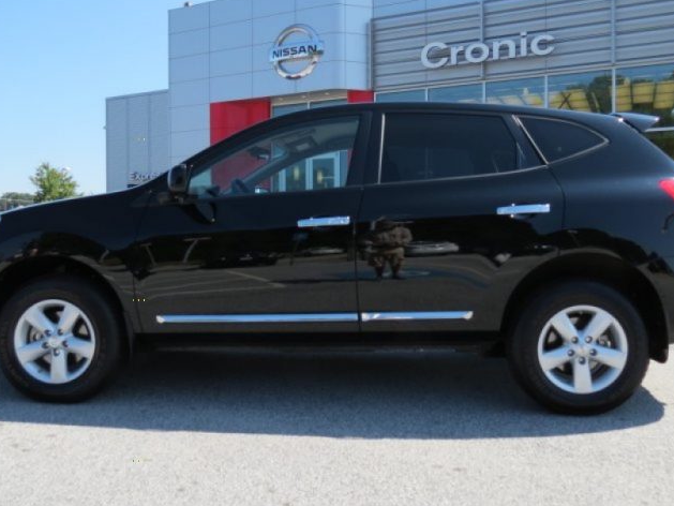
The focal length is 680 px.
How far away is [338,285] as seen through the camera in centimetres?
385

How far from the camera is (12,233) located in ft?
13.5

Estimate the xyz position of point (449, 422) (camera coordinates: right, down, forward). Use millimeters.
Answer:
(613, 925, 3720)

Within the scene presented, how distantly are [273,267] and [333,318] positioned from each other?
17.7 inches

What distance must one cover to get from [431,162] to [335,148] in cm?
59

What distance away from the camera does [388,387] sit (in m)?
4.44

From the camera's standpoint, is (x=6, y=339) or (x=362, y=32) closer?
(x=6, y=339)

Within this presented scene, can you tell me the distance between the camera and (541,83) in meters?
16.0

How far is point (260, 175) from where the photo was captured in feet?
13.5

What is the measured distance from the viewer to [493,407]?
3974 mm

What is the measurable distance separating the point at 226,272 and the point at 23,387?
1.42 m

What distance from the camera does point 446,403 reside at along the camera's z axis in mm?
4079

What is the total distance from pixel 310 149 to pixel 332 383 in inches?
61.0

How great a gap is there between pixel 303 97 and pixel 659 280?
53.1 feet

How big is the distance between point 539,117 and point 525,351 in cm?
137

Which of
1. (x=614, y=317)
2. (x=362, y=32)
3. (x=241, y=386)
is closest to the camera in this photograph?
(x=614, y=317)

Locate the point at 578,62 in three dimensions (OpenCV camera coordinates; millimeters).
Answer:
(5550, -4378, 15590)

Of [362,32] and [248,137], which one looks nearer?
[248,137]

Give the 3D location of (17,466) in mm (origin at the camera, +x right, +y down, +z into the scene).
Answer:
(-1453, 972, 3140)

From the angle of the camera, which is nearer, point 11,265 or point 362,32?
point 11,265

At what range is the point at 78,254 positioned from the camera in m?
4.02

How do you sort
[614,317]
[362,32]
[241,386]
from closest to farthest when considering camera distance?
[614,317]
[241,386]
[362,32]

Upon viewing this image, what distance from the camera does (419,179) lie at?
3.94 m
